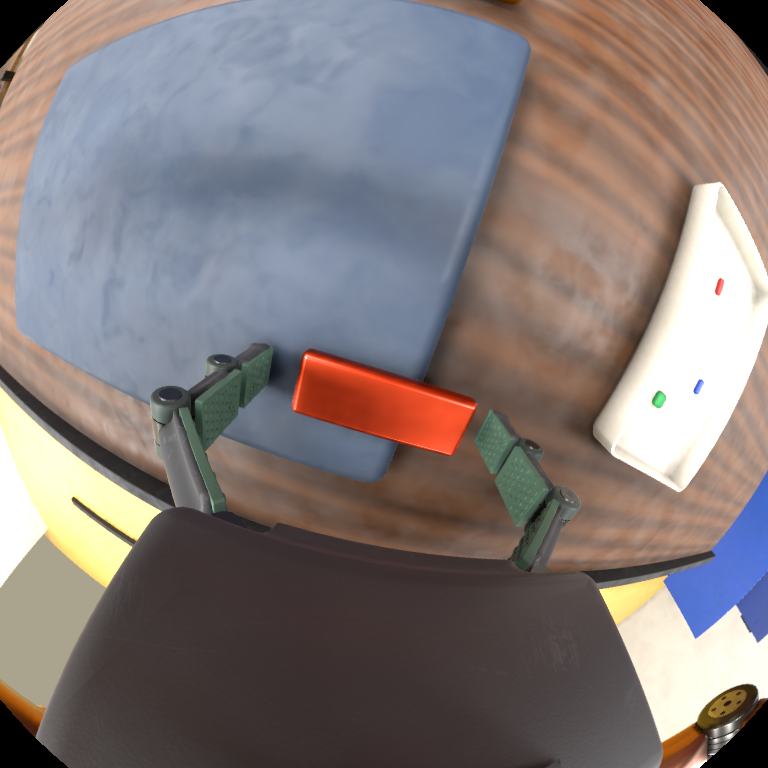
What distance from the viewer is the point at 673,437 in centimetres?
20.6

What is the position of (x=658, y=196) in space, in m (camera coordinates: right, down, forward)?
(0.218, -0.149, 0.131)

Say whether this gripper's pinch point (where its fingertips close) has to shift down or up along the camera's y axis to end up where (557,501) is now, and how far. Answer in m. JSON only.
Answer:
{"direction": "down", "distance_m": 0.039}

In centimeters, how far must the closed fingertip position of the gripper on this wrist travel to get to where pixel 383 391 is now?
1.5

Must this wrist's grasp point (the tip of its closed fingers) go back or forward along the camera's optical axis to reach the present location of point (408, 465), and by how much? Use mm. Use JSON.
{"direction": "forward", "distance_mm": 51}

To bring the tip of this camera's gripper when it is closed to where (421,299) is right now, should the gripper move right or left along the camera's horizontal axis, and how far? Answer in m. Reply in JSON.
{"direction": "right", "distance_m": 0.022}

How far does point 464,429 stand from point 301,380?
9.4 centimetres

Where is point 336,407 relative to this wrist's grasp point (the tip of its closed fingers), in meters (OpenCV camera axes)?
(-0.023, 0.004, -0.010)

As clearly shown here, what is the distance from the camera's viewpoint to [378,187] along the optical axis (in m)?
0.13

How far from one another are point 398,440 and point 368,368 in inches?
1.76

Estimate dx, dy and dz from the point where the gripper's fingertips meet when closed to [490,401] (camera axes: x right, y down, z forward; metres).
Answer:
(0.077, 0.003, 0.030)

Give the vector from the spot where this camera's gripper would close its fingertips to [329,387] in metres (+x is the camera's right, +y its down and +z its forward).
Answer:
(-0.026, -0.007, -0.014)

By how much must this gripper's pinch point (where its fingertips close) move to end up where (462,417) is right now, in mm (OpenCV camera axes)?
(45, 10, -10)

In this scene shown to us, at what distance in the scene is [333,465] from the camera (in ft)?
0.62

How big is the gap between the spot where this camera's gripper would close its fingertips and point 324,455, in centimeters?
5.5

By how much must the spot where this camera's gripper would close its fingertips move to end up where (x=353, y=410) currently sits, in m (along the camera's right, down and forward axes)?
(-0.014, 0.006, -0.010)

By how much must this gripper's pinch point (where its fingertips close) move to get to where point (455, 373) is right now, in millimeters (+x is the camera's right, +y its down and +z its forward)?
(49, -16, 23)

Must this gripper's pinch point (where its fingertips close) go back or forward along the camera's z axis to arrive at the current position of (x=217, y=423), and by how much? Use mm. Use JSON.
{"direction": "back", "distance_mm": 62}

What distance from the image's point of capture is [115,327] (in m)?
0.16

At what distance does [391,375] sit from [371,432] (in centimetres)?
3.5
